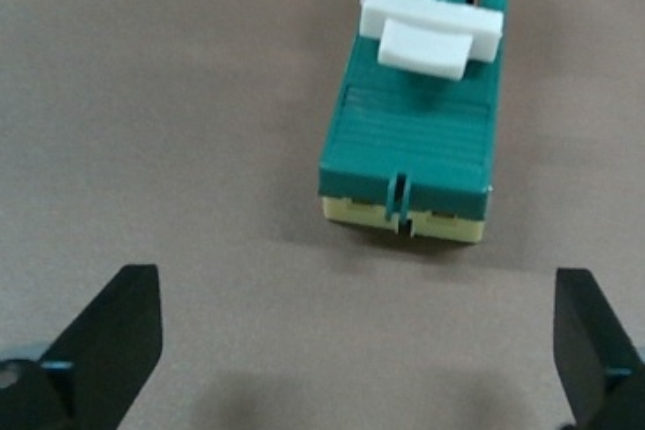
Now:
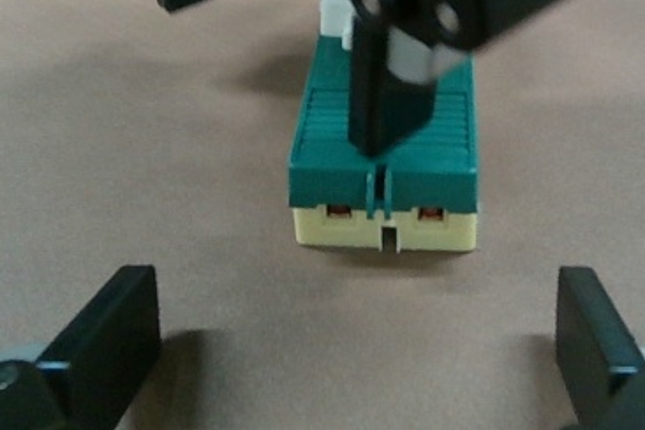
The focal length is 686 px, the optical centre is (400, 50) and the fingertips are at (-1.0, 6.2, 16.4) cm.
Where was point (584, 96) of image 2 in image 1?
[606, 89]
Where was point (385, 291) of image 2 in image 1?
[397, 274]
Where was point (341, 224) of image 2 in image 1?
[363, 211]
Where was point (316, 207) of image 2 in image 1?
[342, 198]
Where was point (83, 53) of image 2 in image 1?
out of view
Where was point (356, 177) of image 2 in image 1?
[379, 182]
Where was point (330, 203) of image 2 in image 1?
[354, 197]
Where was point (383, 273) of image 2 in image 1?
[398, 257]
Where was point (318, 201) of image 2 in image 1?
[343, 195]
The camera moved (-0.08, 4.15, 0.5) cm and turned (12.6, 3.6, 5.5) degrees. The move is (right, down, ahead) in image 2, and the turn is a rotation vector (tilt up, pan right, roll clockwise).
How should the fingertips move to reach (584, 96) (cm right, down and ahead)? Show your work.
In image 1: (606, 89)
Lens distortion: small
Without the rotation = (606, 89) rotated by (-12.6, -3.6, -5.5) degrees = (576, 224)
Disparity in y = 224 - 96 = 128 px
Pixels from centre = 224 - 50 = 174 px
Depth = (focal length * move down - pixels from centre * move ahead) / disparity = (686 * 4.15 - 174 * 0.5) / 128 = (2846.9 - 87) / 128 = 2759.9 / 128 = 21.6 cm
Right of the camera = (x - centre x) * depth / focal length = (584 - 400) * 21.6 / 686 = 5.8 cm
Down from the camera = (y - centre y) * depth / focal length = (96 - 50) * 21.6 / 686 = 1.4 cm
Offset = (right, down, depth) - fingertips = (5.8, 1.4, 21.6) - (-1.0, 6.2, 16.4) = (6.8, -4.8, 5.2) cm
Would the fingertips close on that exact spot? no
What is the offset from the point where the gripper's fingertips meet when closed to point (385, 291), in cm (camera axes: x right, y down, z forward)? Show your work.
In image 1: (397, 274)
Lens distortion: small
Without the rotation = (397, 274) rotated by (-12.6, -3.6, -5.5) degrees = (383, 459)
Disparity in y = 459 - 291 = 168 px
Pixels from centre = 459 - 50 = 409 px
Depth = (focal length * move down - pixels from centre * move ahead) / disparity = (686 * 4.15 - 409 * 0.5) / 168 = (2846.9 - 204.5) / 168 = 2642.4 / 168 = 15.7 cm
Right of the camera = (x - centre x) * depth / focal length = (385 - 400) * 15.7 / 686 = -0.3 cm
Down from the camera = (y - centre y) * depth / focal length = (291 - 50) * 15.7 / 686 = 5.5 cm
Offset = (right, down, depth) - fingertips = (-0.3, 5.5, 15.7) - (-1.0, 6.2, 16.4) = (0.7, -0.7, -0.7) cm
Would the fingertips close on that exact spot? yes
